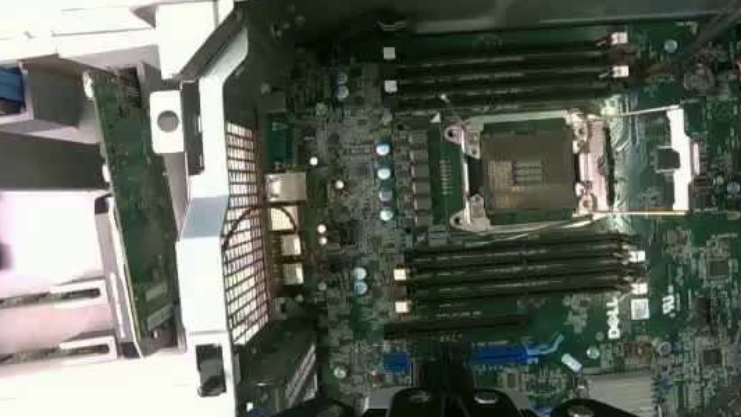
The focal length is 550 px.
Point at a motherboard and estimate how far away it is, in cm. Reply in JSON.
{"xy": [526, 200], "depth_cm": 35.2}
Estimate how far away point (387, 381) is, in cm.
35.6
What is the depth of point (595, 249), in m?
0.352
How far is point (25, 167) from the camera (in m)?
0.285
